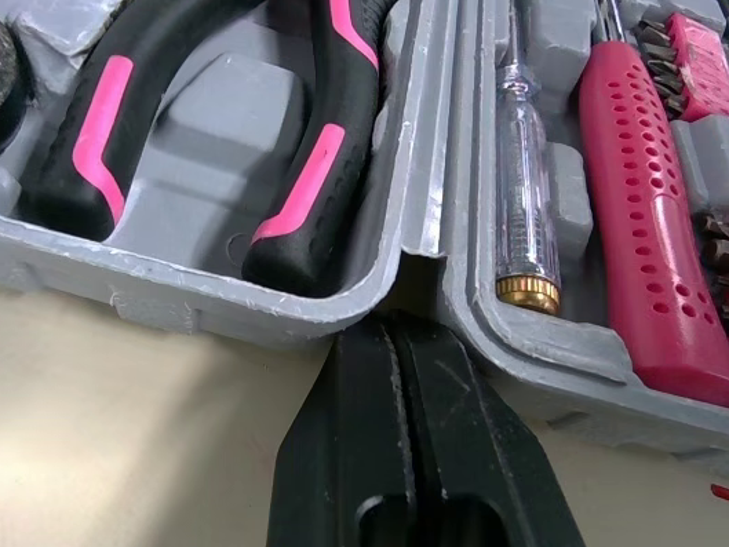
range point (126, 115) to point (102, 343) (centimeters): 3.7
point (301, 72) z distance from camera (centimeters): 12.2
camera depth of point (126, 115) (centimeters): 8.8
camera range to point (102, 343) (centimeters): 8.5
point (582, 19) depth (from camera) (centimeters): 14.8
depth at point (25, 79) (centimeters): 9.4
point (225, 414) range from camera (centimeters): 8.5
